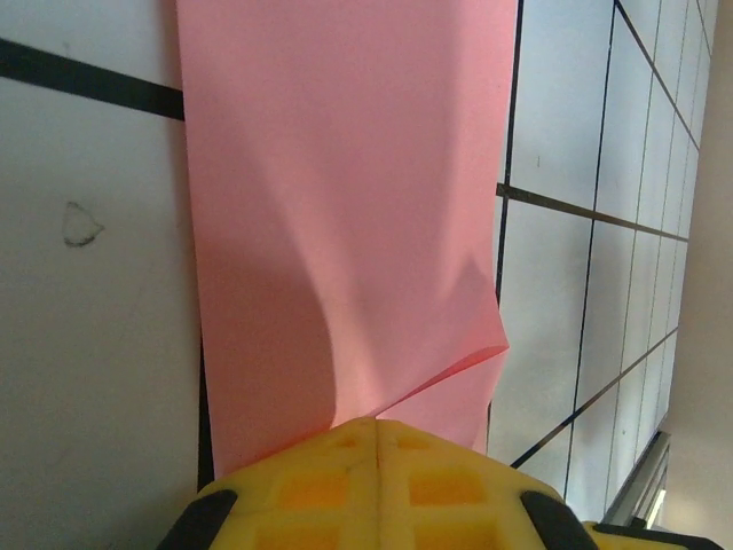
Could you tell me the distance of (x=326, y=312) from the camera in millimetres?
86

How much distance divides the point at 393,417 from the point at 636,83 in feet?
0.831

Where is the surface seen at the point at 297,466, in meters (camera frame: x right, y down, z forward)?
(-0.011, 0.030, 0.072)

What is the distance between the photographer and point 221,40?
2.54 inches

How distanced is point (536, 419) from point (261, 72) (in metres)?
0.171

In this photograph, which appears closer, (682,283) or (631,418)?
(631,418)

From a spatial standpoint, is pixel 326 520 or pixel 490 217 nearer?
pixel 326 520

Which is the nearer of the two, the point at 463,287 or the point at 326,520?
the point at 326,520

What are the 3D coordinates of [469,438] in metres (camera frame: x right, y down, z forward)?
(0.031, 0.048, 0.135)

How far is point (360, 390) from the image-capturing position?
9.7 centimetres

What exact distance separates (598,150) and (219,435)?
0.212 metres

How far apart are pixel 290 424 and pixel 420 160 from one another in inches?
2.52

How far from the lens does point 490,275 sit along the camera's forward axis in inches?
5.37

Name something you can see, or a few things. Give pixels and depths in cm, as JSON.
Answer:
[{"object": "paper", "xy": [344, 206], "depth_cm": 8.7}]

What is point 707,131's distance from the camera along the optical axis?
20.77 inches

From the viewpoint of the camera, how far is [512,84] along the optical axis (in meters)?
0.139

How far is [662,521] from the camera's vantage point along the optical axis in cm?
59.5

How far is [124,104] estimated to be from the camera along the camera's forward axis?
0.188ft
